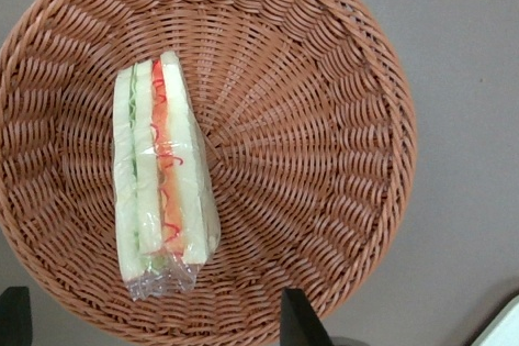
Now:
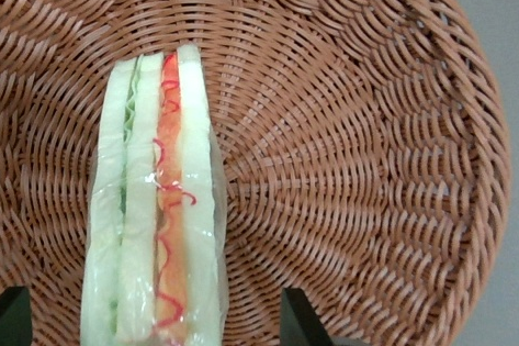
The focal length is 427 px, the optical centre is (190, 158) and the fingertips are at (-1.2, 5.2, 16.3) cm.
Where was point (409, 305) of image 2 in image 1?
[360, 221]
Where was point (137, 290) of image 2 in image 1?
[148, 221]
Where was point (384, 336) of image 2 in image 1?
[344, 246]
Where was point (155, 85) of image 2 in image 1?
[148, 84]
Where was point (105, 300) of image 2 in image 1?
[131, 231]
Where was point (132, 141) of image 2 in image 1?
[136, 127]
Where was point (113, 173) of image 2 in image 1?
[126, 150]
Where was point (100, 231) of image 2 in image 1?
[121, 189]
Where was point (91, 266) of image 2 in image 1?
[119, 211]
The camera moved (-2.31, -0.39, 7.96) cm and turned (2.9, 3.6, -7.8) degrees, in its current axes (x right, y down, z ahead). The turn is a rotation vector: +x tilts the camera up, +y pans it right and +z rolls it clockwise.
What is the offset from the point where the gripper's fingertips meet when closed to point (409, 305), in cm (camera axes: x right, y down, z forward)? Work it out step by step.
In image 1: (360, 221)
Lens distortion: small
Corrected for the turn = (360, 221) rotated by (-2.9, -3.6, 7.8) degrees = (320, 262)
Parallax in x = 320 − 409 = -89 px
Pixels from centre = 320 − 190 = 130 px
Depth = (focal length × move right − pixels from centre × move ahead) ÷ parallax = (427 × (-2.31) − 130 × 7.96) ÷ (-89) = (-986.37 − 1034.8) ÷ (-89) = -2021.17 ÷ (-89) = 22.7 cm
Right of the camera ≈ 11.8 cm
Down from the camera ≈ 7.9 cm
From the fingertips = (right, down, depth) − fingertips = (11.8, 7.9, 22.7) − (-1.2, 5.2, 16.3) = (13.0, 2.7, 6.4) cm
Is that point where the fingertips would close? no
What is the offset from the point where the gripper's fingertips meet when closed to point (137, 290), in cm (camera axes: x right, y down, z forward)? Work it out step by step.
In image 1: (148, 221)
Lens distortion: small
Corrected for the turn = (148, 221) rotated by (-2.9, -3.6, 7.8) degrees = (110, 236)
Parallax in y = 236 − 290 = -54 px
Pixels from centre = 236 − 158 = 78 px
Depth = (focal length × move down − pixels from centre × move ahead) ÷ parallax = (427 × (-0.39) − 78 × 7.96) ÷ (-54) = (-166.53 − 620.88) ÷ (-54) = -787.41 ÷ (-54) = 14.6 cm
Right of the camera = (x − centre x) × depth ÷ focal length = (137 − 190) × 14.6 ÷ 427 = -1.8 cm
Down from the camera = (y − centre y) × depth ÷ focal length = (290 − 158) × 14.6 ÷ 427 = 4.5 cm
From the fingertips = (right, down, depth) − fingertips = (-1.8, 4.5, 14.6) − (-1.2, 5.2, 16.3) = (-0.6, -0.7, -1.7) cm
Is that point where the fingertips would close? yes
